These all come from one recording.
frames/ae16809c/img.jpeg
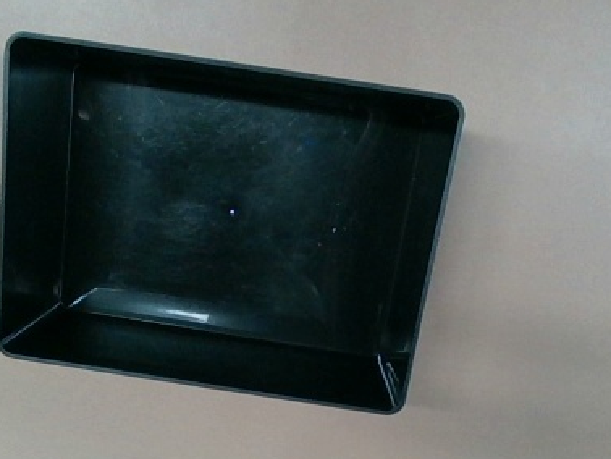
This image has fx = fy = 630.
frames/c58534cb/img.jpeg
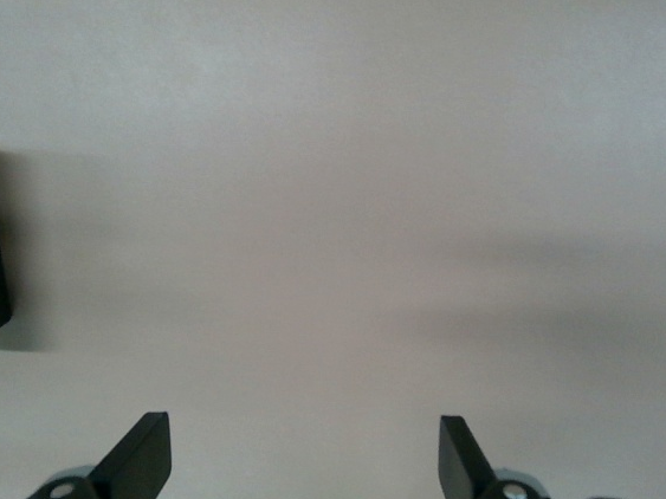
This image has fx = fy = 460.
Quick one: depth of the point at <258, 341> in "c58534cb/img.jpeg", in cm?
55.9
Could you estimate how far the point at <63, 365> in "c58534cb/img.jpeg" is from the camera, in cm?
59.1
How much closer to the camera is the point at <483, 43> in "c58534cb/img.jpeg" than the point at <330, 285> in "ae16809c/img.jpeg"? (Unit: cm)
10.1
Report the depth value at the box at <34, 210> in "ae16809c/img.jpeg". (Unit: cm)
50.3
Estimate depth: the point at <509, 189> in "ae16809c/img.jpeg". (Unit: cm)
54.5
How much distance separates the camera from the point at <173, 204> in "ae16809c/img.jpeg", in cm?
55.3
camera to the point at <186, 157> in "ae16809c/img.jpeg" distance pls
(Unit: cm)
54.6
